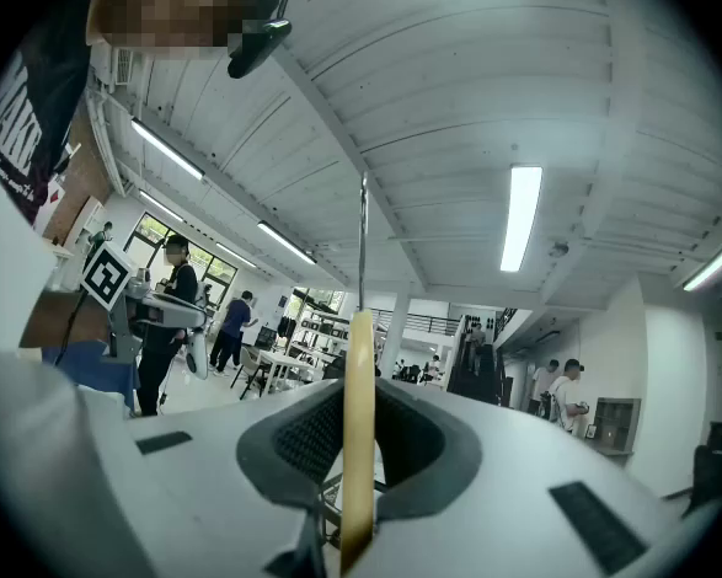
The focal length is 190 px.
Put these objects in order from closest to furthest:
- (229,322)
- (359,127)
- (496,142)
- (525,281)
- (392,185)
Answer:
1. (496,142)
2. (359,127)
3. (392,185)
4. (525,281)
5. (229,322)

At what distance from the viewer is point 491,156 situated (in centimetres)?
106.1

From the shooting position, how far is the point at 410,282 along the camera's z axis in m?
3.60

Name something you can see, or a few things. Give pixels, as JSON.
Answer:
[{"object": "hanger", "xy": [357, 483]}]

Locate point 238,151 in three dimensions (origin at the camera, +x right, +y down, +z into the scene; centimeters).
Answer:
(-144.7, -161.4, 165.0)

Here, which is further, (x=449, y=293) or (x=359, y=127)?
(x=449, y=293)

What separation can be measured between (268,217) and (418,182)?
2349 millimetres

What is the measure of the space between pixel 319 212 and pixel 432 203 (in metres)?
1.48

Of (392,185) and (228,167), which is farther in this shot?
(228,167)

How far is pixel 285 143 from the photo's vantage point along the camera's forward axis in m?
1.48

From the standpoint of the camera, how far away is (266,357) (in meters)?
2.92

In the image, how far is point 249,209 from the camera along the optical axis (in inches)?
96.49

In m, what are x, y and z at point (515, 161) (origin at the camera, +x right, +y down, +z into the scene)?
(1.177, -0.971, 0.996)

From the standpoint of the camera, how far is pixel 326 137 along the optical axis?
1.19m

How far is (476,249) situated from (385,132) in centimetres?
171.1

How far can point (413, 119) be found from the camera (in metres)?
1.04

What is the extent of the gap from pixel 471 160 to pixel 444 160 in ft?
0.71

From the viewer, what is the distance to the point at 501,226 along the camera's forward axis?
162.4 centimetres
